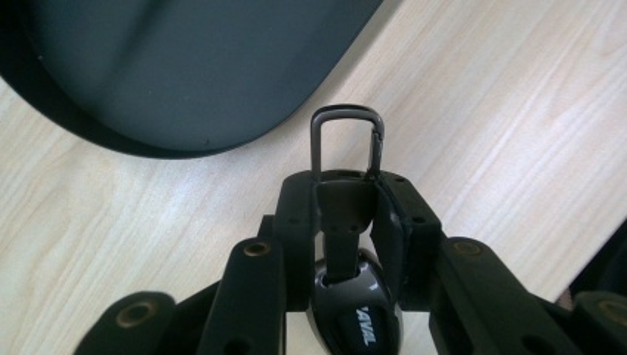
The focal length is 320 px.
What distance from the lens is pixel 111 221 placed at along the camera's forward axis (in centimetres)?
16.2

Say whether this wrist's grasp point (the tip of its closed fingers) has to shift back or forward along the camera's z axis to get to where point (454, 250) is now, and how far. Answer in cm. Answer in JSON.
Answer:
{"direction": "back", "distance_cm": 4.1}

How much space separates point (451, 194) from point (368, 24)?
97mm

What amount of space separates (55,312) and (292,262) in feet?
0.548

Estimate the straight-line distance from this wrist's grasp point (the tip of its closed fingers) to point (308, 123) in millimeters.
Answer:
60

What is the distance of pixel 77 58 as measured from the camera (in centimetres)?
14.9

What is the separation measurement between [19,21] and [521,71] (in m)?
0.241

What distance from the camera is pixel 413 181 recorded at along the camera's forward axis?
0.554 feet

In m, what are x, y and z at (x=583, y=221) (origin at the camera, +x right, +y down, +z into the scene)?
(0.150, 0.024, 0.177)

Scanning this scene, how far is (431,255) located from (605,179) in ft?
0.541

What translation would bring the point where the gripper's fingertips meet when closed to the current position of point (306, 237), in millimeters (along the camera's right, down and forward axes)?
(-11, 7, -37)

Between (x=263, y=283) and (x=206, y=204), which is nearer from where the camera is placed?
(x=263, y=283)

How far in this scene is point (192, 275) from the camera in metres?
0.169

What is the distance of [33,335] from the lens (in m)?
0.169

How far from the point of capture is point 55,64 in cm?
14.9

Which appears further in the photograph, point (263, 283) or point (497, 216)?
point (497, 216)

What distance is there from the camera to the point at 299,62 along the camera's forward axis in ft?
0.514

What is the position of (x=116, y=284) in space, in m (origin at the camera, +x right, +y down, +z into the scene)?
(-0.104, 0.056, 0.167)

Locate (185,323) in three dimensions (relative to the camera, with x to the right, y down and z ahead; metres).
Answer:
(-0.025, 0.028, 0.062)

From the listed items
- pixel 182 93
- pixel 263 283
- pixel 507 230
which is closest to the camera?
pixel 263 283

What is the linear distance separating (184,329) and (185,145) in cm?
11.5

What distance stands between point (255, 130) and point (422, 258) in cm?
10.9

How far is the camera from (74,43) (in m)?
0.148

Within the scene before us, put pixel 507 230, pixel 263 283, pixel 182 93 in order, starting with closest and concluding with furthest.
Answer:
pixel 263 283 < pixel 182 93 < pixel 507 230

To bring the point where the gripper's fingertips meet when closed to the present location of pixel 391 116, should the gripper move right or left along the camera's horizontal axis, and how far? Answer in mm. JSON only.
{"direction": "right", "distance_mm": 30}

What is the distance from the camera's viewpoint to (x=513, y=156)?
0.170 meters

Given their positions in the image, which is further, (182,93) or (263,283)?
(182,93)
